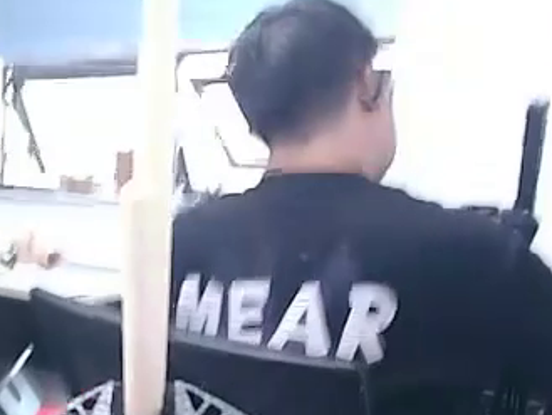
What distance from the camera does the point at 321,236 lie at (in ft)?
2.533

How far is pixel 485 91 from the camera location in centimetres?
172.3

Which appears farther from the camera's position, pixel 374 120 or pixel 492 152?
pixel 492 152

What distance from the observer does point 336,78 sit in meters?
0.857

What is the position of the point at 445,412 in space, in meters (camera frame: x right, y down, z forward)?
(0.164, 0.199, 0.751)

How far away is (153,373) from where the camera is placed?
0.127 meters

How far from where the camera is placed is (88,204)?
210.6 centimetres

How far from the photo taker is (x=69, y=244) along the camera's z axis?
2.125 meters

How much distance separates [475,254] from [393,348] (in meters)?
0.121

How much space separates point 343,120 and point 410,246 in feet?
0.610

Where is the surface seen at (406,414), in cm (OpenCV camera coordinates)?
(12.4, 19.6, 72.8)

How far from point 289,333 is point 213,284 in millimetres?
105

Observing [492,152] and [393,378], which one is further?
[492,152]

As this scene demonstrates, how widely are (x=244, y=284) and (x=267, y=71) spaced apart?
0.246m

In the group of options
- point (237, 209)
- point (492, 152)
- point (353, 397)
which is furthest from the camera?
point (492, 152)

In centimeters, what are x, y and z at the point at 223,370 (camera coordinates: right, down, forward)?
(-4.5, 14.4, 66.7)

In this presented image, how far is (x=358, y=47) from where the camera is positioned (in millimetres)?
869

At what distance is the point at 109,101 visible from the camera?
222.7cm

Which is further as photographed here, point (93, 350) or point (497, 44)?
point (497, 44)

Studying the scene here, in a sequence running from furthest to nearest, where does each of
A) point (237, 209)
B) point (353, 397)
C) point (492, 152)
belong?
point (492, 152), point (237, 209), point (353, 397)

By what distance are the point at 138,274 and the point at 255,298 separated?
2.091 ft

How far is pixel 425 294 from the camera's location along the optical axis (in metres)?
0.735

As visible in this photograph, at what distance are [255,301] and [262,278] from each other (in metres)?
0.026
